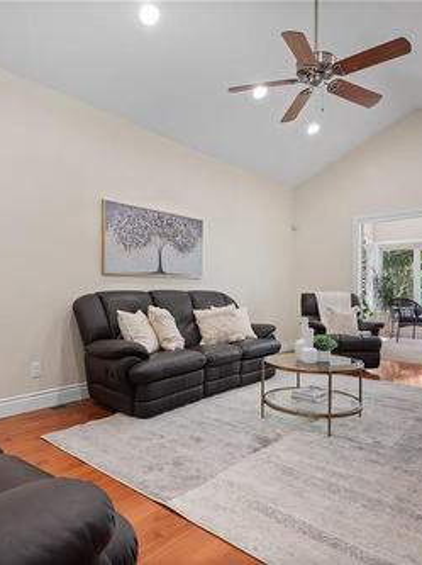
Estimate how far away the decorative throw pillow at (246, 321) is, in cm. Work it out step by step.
Edge pixels: (239, 307), (250, 338)
Real span: about 38.9 cm
Apparent span = sqrt((250 - 239)^2 + (338 - 307)^2) = 33 px
Focal length: about 400 px
Distance from the camera = focal length * real span / apparent span = 400 * 38.9 / 33 = 471.5 cm
